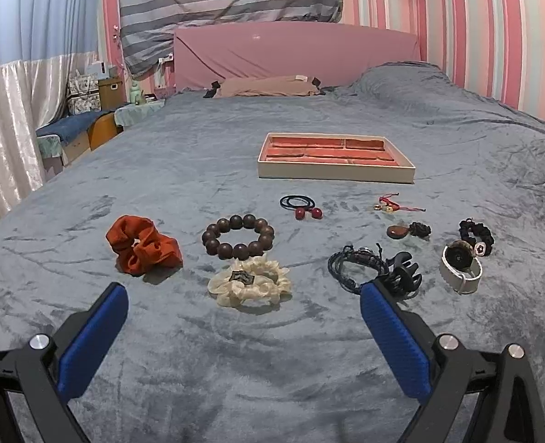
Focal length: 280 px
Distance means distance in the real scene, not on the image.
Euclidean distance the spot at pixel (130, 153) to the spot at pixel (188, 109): 0.65 m.
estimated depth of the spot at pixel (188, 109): 1.27 m.
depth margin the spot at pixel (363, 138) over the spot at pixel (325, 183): 0.20 m.
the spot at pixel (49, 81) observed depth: 1.37 m.
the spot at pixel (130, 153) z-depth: 0.72 m.
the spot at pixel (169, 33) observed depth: 1.73 m.
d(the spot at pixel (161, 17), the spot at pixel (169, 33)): 0.16 m.
